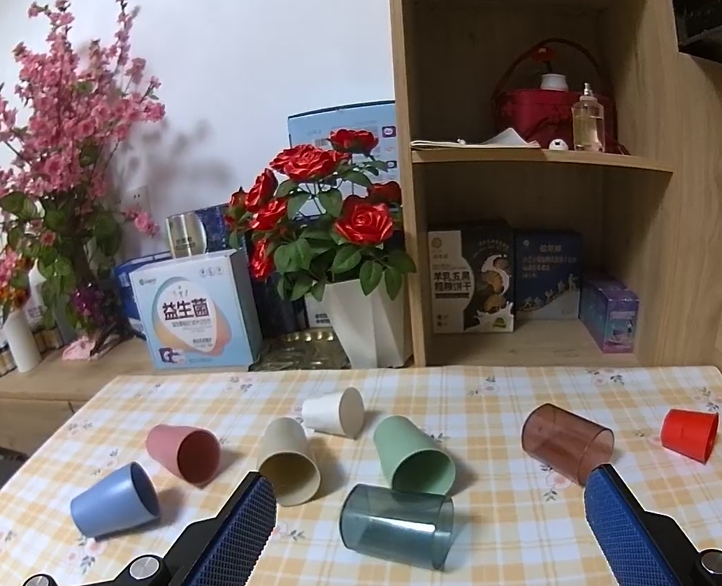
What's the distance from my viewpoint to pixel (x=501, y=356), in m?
The camera is 0.772 m from pixel (x=501, y=356).
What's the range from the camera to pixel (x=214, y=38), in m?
Depth: 0.961 m.
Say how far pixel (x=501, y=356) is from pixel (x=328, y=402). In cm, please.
roughly 38.5 cm
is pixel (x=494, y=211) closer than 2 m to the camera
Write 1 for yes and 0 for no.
1
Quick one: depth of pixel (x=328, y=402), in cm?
Approximately 54.0 cm.
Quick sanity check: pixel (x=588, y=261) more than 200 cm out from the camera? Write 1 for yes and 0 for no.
0
